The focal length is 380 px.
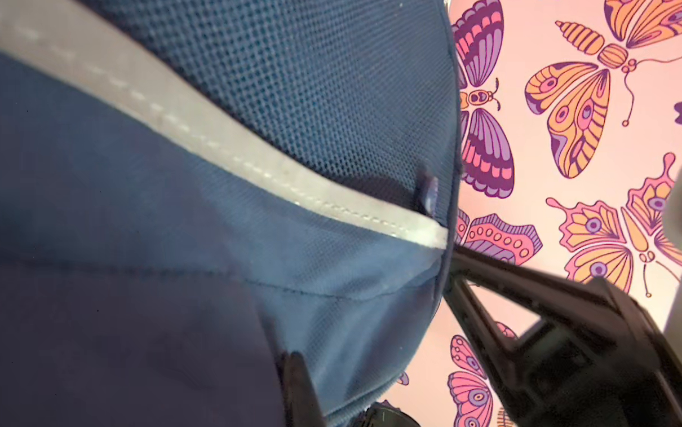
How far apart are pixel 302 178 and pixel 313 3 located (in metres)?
0.034

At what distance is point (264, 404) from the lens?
0.073 metres

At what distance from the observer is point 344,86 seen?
0.282 ft

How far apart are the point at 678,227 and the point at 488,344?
9.5 cm

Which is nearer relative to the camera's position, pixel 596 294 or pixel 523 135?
pixel 596 294

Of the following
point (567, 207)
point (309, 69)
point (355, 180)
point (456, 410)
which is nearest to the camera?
point (309, 69)

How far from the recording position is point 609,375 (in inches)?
7.67

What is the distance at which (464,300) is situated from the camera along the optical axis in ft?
0.751

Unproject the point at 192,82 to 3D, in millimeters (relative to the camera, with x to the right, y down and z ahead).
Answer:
(-24, -20, 56)

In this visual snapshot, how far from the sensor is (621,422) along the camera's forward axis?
0.606 ft

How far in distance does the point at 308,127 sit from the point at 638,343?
0.190 metres

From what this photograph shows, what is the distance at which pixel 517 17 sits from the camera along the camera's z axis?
679mm

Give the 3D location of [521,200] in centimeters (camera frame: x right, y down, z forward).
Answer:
(28.7, -2.7, 69.6)

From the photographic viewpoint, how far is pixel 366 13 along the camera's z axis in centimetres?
8.8

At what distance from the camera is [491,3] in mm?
692

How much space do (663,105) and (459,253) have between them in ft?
1.904

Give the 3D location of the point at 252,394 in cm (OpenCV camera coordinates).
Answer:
(-1.7, 3.0, 7.2)

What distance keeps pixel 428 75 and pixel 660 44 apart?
666 mm

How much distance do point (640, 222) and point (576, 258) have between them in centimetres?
9.1

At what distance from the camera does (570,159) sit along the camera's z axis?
667 millimetres

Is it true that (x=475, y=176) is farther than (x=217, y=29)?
Yes

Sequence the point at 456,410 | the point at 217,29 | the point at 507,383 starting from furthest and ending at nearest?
the point at 456,410
the point at 507,383
the point at 217,29
